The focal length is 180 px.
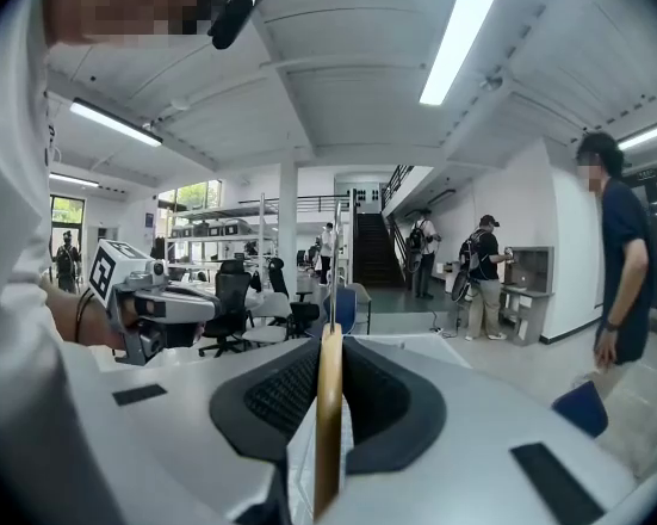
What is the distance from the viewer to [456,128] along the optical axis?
166.5 centimetres

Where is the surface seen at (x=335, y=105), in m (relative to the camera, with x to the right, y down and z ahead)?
(0.063, -1.767, 1.615)

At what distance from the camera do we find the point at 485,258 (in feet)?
6.041

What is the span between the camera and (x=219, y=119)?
168.7cm

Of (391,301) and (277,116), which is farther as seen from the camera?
(391,301)

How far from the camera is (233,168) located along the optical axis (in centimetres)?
273.9

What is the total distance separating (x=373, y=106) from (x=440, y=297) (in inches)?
136.82

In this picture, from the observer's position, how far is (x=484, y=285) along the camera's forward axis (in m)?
1.889

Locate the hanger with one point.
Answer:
(328, 409)

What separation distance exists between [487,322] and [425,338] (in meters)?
2.457

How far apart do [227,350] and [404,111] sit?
11.498 ft

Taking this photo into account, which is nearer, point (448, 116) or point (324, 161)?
point (448, 116)

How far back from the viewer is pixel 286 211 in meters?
2.655

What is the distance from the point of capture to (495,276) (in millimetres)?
1828

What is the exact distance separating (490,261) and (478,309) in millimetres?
696

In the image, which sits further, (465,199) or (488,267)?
(465,199)

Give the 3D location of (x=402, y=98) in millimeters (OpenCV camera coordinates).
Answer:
(772, -1735, 1386)

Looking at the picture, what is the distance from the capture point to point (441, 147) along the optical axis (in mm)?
2157
